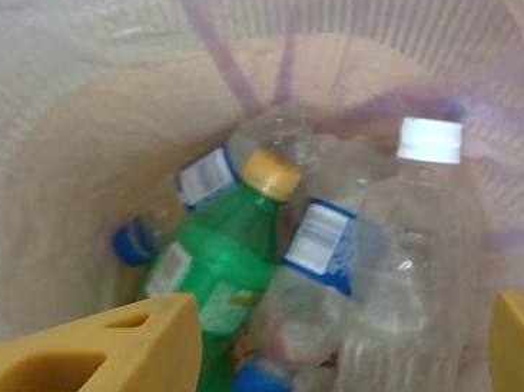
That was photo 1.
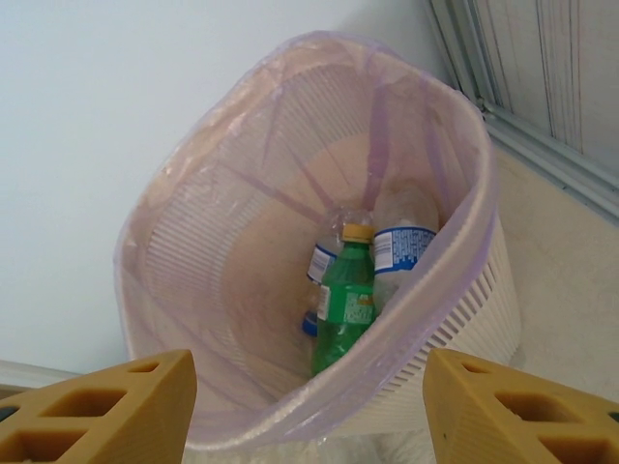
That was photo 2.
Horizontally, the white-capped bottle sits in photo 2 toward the right.
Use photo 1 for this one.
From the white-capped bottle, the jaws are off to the left as seen in the photo.
